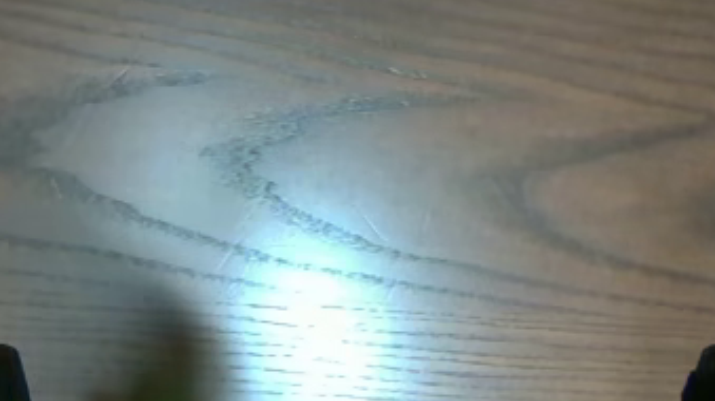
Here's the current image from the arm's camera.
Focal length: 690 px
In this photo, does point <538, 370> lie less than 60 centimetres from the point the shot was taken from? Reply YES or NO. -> YES
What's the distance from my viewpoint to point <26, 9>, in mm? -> 240 millimetres
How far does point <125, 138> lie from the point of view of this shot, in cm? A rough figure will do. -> 26 centimetres
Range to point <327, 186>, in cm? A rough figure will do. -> 28 centimetres
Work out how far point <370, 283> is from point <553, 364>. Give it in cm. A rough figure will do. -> 10 centimetres
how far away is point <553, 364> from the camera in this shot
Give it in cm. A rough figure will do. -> 32 centimetres
